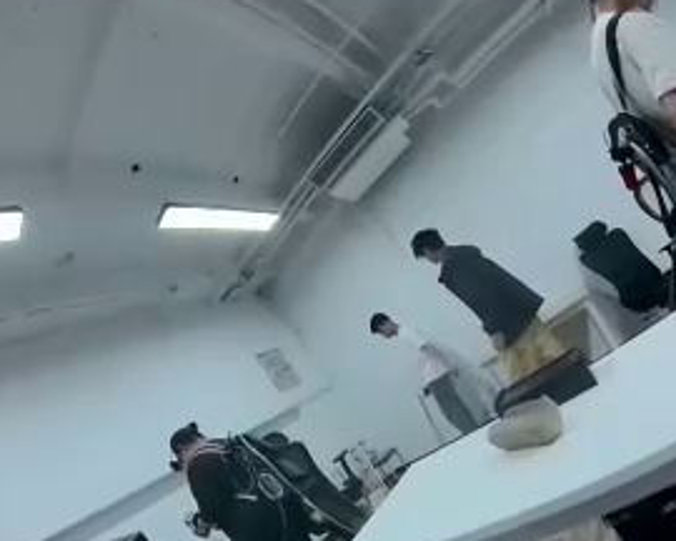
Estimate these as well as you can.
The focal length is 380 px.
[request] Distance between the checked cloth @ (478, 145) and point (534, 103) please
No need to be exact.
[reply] not found
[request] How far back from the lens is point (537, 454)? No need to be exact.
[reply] 2 feet
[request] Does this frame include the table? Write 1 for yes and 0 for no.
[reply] 1
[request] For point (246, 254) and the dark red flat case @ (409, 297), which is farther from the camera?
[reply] can't see any dark red flat case
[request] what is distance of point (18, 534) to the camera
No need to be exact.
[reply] 5 feet
